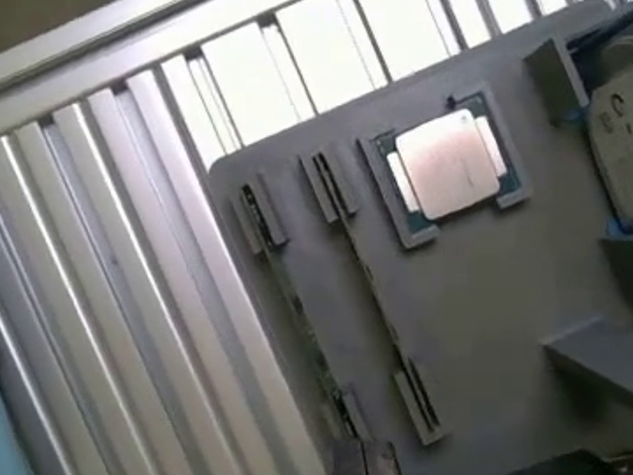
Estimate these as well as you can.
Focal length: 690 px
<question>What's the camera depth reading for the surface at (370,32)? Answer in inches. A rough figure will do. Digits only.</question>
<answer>13</answer>
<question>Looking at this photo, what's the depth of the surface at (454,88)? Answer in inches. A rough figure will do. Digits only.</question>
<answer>13</answer>
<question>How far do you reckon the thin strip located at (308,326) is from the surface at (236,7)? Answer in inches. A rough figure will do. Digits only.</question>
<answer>6</answer>
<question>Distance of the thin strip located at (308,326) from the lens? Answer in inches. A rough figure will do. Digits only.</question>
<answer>13</answer>
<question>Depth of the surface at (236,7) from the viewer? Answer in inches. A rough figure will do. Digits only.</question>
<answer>13</answer>
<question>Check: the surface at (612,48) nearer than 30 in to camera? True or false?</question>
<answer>true</answer>
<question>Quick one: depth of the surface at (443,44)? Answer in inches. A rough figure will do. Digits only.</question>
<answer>13</answer>
